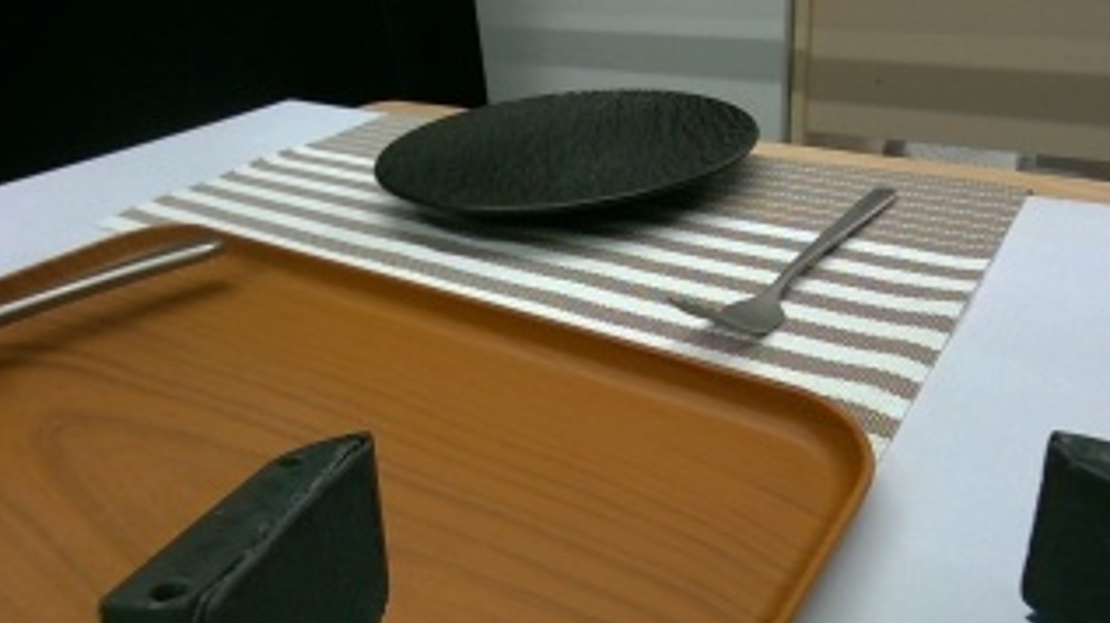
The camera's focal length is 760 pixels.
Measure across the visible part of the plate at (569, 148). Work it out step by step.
True span ~ 20.3 cm
Opposite edges: (376, 177), (758, 129)
Span in the image = sqrt((758 - 376)**2 + (177 - 129)**2) = 385 px
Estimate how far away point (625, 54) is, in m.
1.536
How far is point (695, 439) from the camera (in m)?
0.228
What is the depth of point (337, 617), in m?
0.081
